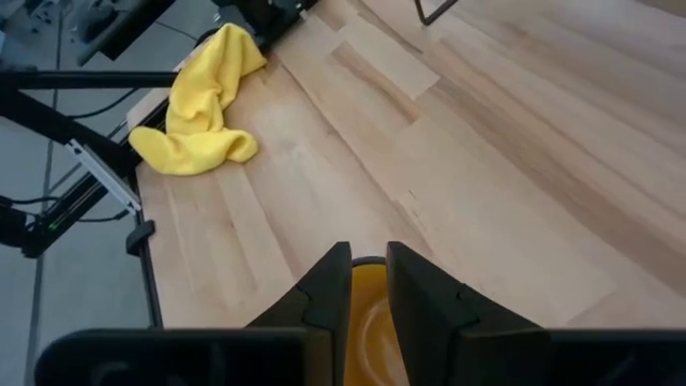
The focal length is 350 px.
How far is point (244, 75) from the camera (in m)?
0.600
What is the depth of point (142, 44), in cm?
91.3
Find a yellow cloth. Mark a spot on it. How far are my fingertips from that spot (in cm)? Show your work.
Where the fingertips would meet: at (374, 255), depth ≈ 10.9 cm
Yellow cloth: at (184, 151), depth ≈ 55.6 cm
Ahead = object depth − fingertip depth = 55.6 − 10.9 = 44.7 cm
Right of the fingertips ≈ -25.8 cm
Down from the fingertips ≈ -8.8 cm
Distance = √(ahead² + right² + down²) = √(44.7² + (-25.8)² + (-8.8)²) = 52.4 cm
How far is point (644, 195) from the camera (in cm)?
27.7
